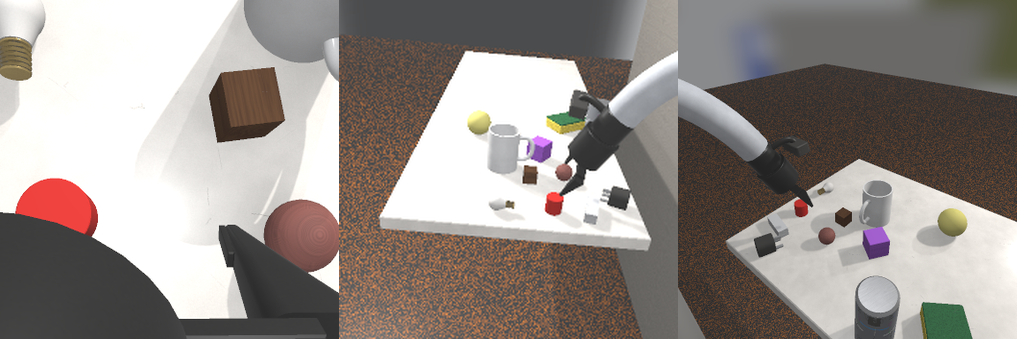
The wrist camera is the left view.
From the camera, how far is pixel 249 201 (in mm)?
213

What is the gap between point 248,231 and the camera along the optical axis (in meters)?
0.21

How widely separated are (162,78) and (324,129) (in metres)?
0.11

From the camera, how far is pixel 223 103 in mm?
197

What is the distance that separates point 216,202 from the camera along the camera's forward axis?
0.693 feet

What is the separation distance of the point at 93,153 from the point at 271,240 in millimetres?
111

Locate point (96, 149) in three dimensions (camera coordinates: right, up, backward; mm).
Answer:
(-43, 12, -210)

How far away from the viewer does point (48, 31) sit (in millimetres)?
221

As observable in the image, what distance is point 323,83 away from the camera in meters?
0.23

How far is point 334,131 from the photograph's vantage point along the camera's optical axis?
228mm

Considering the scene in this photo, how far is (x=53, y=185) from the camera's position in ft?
0.56

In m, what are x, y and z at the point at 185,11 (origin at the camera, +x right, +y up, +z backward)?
(0.011, 0.100, -0.234)

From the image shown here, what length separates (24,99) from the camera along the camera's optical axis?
0.21m

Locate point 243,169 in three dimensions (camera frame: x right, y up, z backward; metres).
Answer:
(0.045, 0.000, -0.217)
